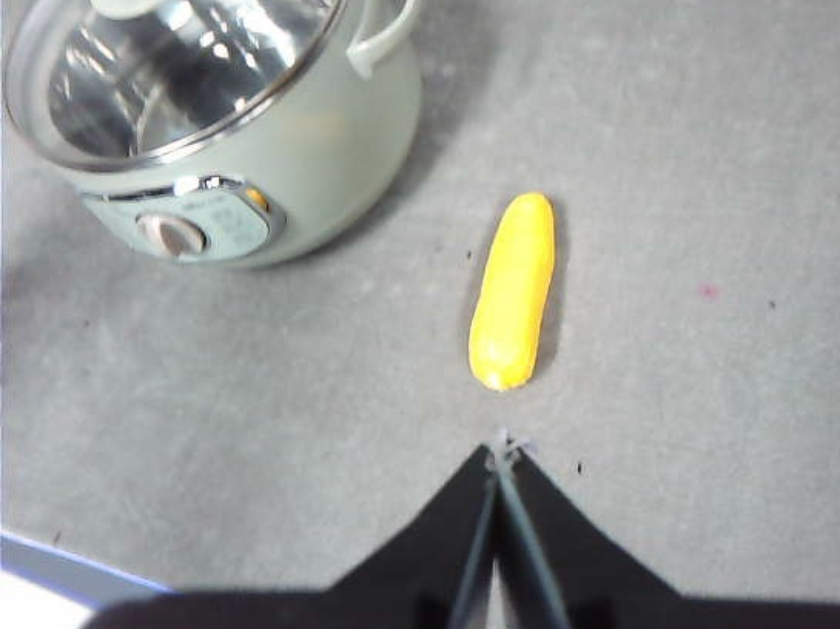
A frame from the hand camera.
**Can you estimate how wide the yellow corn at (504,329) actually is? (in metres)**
0.039 m

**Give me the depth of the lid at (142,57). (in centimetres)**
49.7 cm

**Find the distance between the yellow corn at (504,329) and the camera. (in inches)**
16.0 in

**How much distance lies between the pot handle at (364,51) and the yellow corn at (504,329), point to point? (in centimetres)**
18.1 cm

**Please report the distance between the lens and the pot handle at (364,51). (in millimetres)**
406 mm

